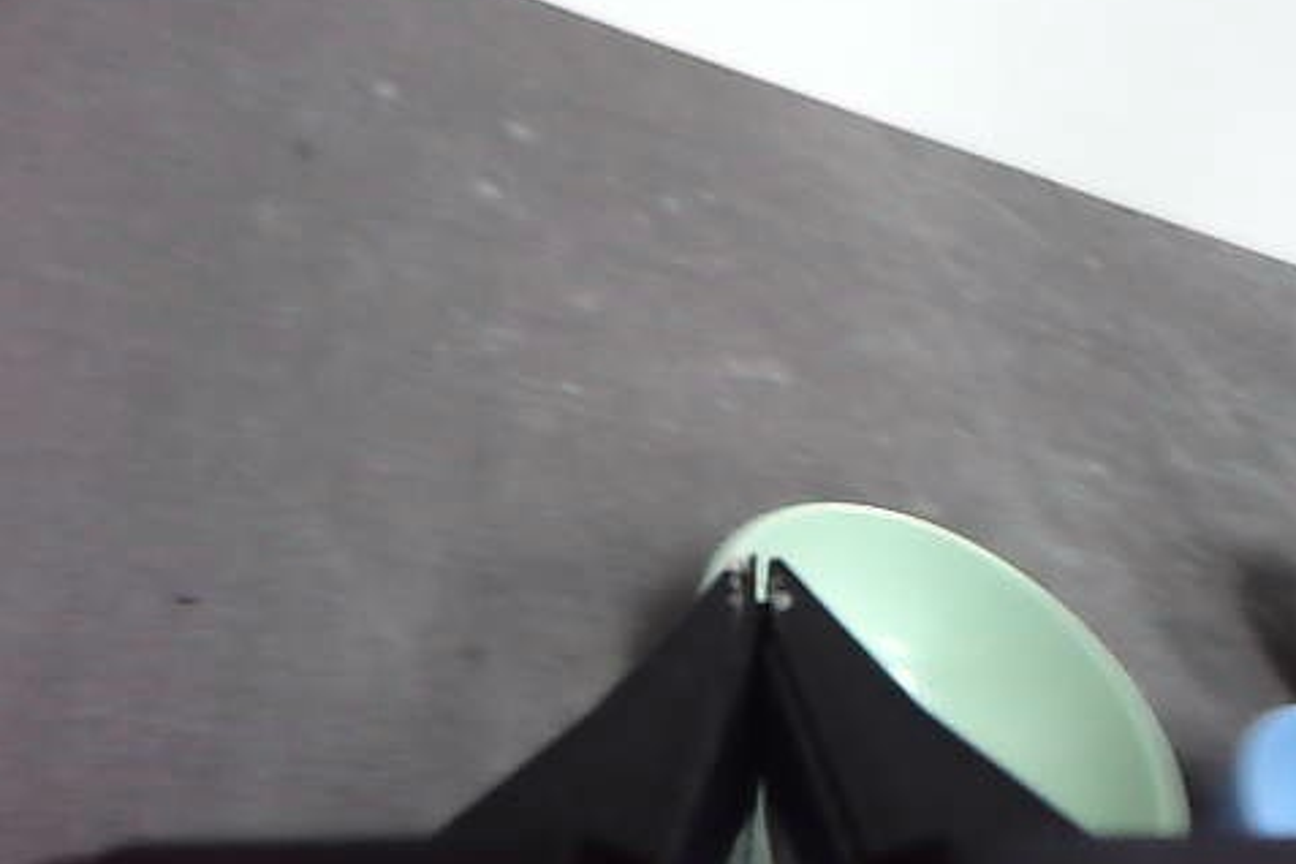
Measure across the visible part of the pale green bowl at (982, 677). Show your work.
Real size ≈ 13.7 cm
Edges: (762, 516), (1180, 780)
Size in the image = √((1180 - 762)² + (780 - 516)²) = 494 px
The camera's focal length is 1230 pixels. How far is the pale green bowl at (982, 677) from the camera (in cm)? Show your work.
Depth = focal length · real size / size in the image = 1230 · 13.7 / 494 = 34.1 cm
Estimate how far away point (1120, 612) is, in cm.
49.3
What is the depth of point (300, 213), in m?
0.466
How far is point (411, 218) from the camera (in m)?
0.499
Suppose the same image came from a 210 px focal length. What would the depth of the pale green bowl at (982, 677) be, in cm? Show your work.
Depth = focal length · real size / size in the image = 210 · 13.7 / 494 = 5.8 cm
